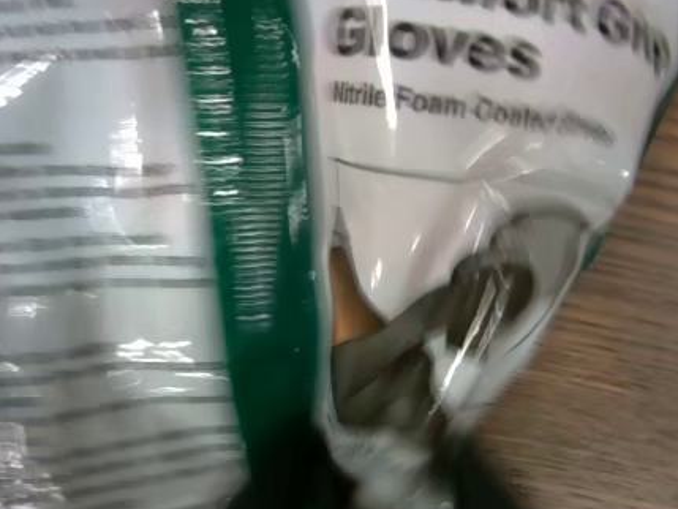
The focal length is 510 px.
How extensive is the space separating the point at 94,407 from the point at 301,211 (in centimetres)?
5.2

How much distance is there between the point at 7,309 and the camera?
3.57 inches

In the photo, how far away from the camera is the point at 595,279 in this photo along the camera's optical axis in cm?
9.0

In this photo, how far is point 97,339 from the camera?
0.090 meters

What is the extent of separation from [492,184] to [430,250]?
1.3 centimetres

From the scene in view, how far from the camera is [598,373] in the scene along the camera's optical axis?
0.094m

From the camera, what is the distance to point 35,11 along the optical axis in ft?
0.265

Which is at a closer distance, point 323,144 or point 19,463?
point 323,144

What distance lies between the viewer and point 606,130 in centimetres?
7.4

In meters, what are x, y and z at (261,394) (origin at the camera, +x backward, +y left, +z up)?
(-0.088, 0.013, -0.024)

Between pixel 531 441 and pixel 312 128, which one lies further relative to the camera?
pixel 531 441

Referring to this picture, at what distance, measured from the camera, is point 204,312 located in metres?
0.088

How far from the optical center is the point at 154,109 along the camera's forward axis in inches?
3.21

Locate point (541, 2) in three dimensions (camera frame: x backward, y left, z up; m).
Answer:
(-0.070, -0.029, 0.036)

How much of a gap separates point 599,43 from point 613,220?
3.1cm

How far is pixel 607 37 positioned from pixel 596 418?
6.9 cm

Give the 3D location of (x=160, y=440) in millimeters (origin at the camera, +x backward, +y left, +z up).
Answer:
(-93, 32, -33)

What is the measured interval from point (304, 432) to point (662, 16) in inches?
3.35

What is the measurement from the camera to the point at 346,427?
0.253 ft

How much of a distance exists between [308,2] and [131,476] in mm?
87
